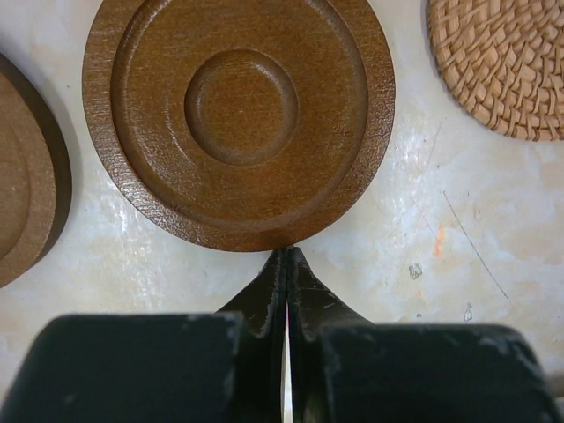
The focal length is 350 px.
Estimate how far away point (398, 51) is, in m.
0.129
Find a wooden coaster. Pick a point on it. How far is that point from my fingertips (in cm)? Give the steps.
Where the fingertips would meet: at (288, 256), depth ≈ 14.9 cm
Wooden coaster: at (240, 116), depth ≈ 12.9 cm
Forward = object depth - fingertip depth = 12.9 - 14.9 = -2.0 cm
Right of the fingertips ≈ -1.8 cm
Down from the fingertips ≈ -5.5 cm
Distance = sqrt(forward^2 + right^2 + down^2) = sqrt((-2.0)^2 + (-1.8)^2 + (-5.5)^2) = 6.1 cm
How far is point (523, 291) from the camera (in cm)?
16.5
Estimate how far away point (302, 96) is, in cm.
12.7
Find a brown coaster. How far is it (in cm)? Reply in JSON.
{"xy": [36, 184], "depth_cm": 12.6}
